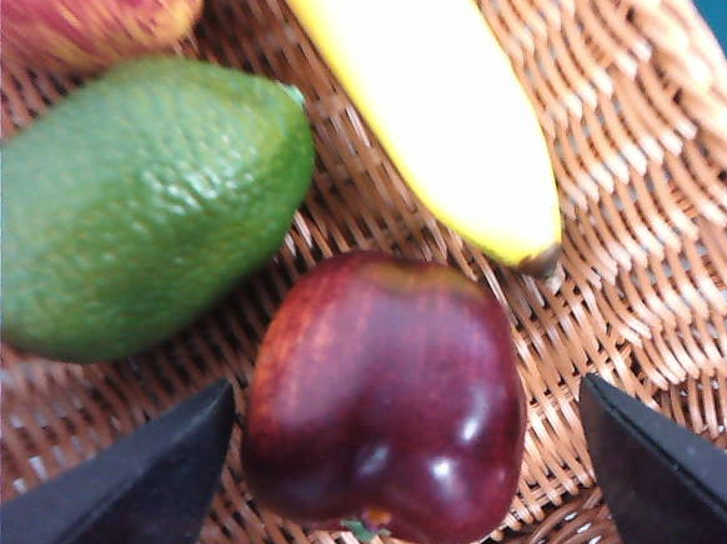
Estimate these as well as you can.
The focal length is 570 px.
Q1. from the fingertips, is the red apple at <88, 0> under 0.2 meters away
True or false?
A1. True

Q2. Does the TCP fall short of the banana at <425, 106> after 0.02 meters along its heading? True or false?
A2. True

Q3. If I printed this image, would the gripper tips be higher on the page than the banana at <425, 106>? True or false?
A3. False.

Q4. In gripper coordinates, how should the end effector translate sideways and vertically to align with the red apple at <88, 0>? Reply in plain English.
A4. The gripper should go 0.068 meters left and 0.080 meters up.

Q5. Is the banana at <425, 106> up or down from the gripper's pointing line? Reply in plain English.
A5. In the gripper's own frame, pointing straight at the banana at <425, 106> requires the gripper to move up.

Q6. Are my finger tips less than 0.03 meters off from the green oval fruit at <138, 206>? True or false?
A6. False

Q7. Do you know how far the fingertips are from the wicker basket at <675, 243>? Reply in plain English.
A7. It's 0.075 meters.

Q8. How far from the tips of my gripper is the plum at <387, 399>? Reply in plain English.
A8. Close to 0.016 meters.

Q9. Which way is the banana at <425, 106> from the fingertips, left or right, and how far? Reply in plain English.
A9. Just about 0.003 meters right.

